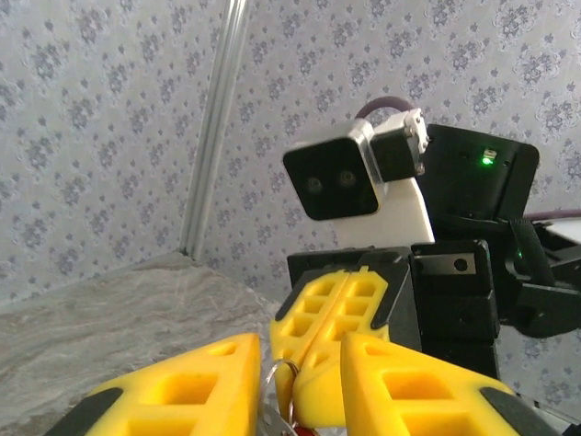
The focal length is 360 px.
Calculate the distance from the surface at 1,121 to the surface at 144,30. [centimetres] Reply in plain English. The distance separating the surface at 1,121 and the surface at 144,30 is roughly 28.0 cm.
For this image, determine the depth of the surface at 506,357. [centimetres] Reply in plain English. Relative to the camera, the surface at 506,357 sits at a depth of 65.9 cm.
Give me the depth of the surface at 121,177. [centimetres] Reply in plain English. The surface at 121,177 is at a depth of 68.8 cm.
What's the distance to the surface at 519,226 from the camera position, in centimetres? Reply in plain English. From the lens, the surface at 519,226 is about 23.0 cm away.
